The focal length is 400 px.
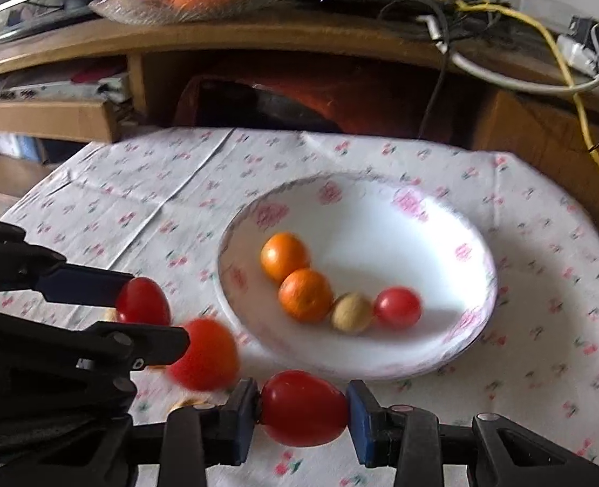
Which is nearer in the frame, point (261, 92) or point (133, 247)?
point (133, 247)

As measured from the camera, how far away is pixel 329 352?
227mm

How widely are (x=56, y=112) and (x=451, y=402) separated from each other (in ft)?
1.815

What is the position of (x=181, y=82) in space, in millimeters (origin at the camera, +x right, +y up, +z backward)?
(-156, 218, -493)

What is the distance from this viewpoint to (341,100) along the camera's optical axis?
0.437 m

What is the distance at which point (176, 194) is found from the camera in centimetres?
36.4

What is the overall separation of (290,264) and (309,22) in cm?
25.5

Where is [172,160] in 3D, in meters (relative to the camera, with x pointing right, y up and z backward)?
(-0.135, 0.091, -0.411)

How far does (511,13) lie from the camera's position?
33.3cm

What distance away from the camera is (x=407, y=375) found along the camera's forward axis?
188mm

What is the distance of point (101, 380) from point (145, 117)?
1.459 feet

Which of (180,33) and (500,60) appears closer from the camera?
(500,60)

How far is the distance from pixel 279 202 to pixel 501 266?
180 millimetres

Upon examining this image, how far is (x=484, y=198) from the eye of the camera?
341 mm

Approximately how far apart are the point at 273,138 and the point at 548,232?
0.292 meters

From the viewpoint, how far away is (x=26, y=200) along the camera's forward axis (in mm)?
367

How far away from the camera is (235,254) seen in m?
0.266

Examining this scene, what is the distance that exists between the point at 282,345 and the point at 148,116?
382mm

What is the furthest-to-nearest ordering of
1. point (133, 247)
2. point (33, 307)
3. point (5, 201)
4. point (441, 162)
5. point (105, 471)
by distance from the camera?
1. point (5, 201)
2. point (441, 162)
3. point (133, 247)
4. point (33, 307)
5. point (105, 471)

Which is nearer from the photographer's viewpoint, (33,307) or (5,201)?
(33,307)

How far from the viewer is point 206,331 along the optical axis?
0.206 meters

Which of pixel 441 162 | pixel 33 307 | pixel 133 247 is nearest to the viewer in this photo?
pixel 33 307

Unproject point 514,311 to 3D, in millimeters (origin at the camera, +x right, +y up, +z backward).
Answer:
(154, -45, -257)
